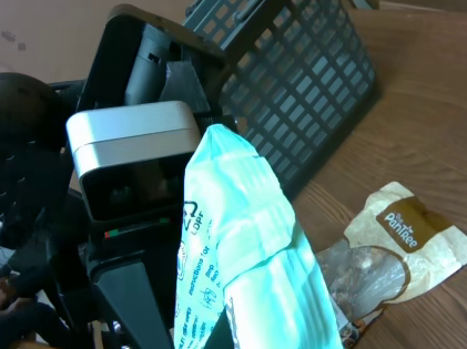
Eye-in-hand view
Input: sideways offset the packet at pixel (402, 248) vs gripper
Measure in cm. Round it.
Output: 14 right
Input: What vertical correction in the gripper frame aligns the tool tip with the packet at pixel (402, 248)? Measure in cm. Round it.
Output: 17 down
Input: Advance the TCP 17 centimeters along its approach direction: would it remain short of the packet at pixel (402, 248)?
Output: Yep.
